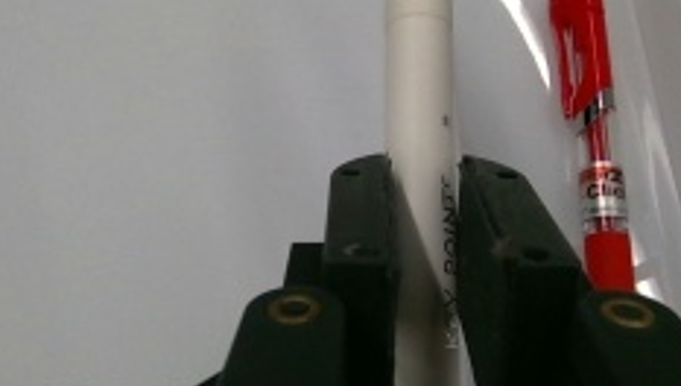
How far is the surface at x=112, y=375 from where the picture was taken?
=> 167mm
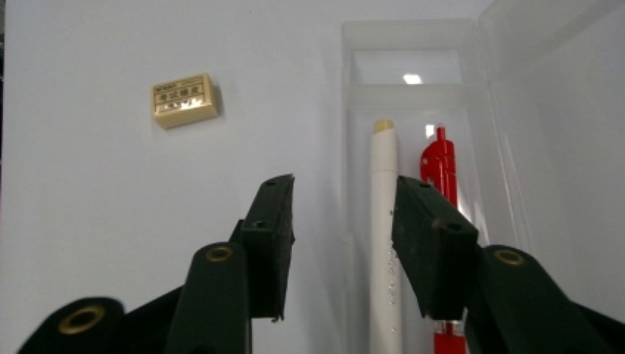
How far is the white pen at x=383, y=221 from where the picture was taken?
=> 152mm
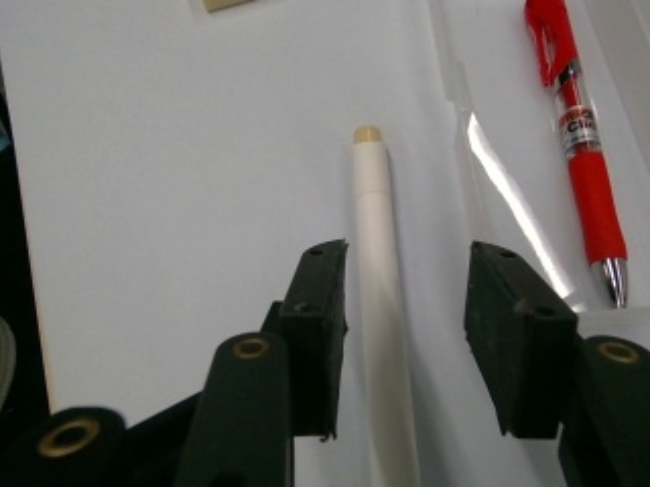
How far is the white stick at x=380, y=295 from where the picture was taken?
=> 136mm
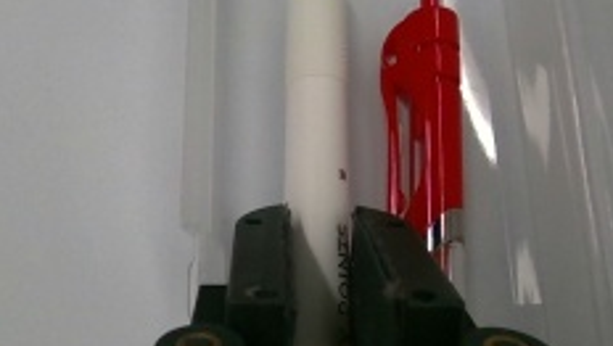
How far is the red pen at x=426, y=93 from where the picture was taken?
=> 117mm
